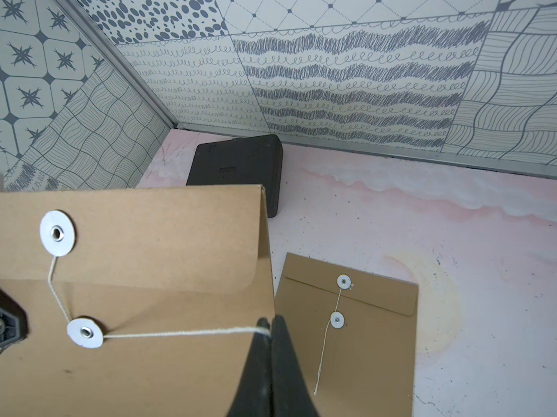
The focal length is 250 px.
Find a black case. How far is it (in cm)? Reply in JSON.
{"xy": [241, 160], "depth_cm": 60.1}
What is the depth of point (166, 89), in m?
0.751
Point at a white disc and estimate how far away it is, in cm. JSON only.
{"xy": [57, 234], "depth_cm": 14.1}
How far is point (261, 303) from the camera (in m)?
0.134
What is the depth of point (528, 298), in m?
0.375
